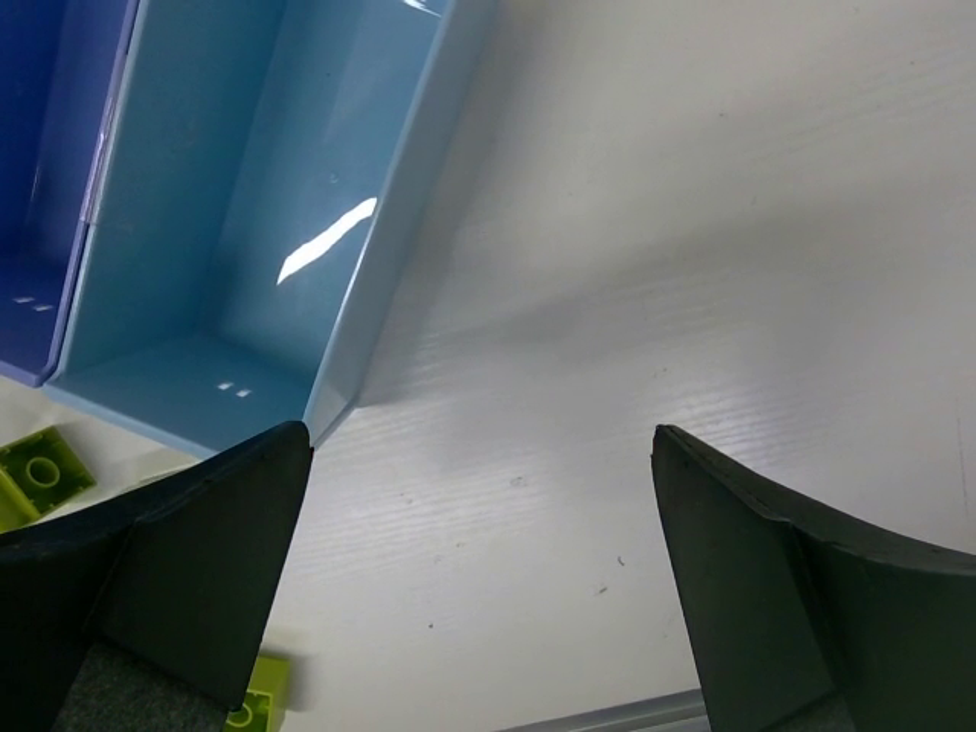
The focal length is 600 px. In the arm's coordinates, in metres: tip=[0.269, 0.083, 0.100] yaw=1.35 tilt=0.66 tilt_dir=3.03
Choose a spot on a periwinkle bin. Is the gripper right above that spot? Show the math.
Periwinkle bin: at (63, 46)
Where the gripper would land: (507, 363)
Offset right in the picture ≈ -0.160 m
Offset up in the picture ≈ 0.117 m
Picture right, in the arm's axes = (cos(yaw), sin(yaw)) = (cos(1.35), sin(1.35)) = (0.219, 0.976)
Picture up, in the arm's axes = (-sin(yaw), cos(yaw)) = (-0.976, 0.219)
Move = offset right × picture right + offset up × picture up = -0.160 × (0.219, 0.976) + 0.117 × (-0.976, 0.219) = (-0.149, -0.131) m
Target = tip + move = (0.269, 0.083) + (-0.149, -0.131) = (0.120, -0.048) m
Distance to move = √((-0.149)² + (-0.131)²) = 0.198 m
Lined up (within 0.02 m)? 0.198 ≥ 0.02, so no
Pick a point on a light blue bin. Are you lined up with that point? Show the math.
Light blue bin: at (279, 141)
Where the gripper would land: (507, 363)
Offset right in the picture ≈ -0.083 m
Offset up in the picture ≈ 0.084 m
Picture right, in the arm's axes = (cos(yaw), sin(yaw)) = (cos(1.35), sin(1.35)) = (0.219, 0.976)
Picture up, in the arm's axes = (-sin(yaw), cos(yaw)) = (-0.976, 0.219)
Move = offset right × picture right + offset up × picture up = -0.083 × (0.219, 0.976) + 0.084 × (-0.976, 0.219) = (-0.100, -0.063) m
Target = tip + move = (0.269, 0.083) + (-0.100, -0.063) = (0.169, 0.020) m
Distance to move = √((-0.100)² + (-0.063)²) = 0.118 m
Lined up (within 0.02 m)? 0.118 ≥ 0.02, so no
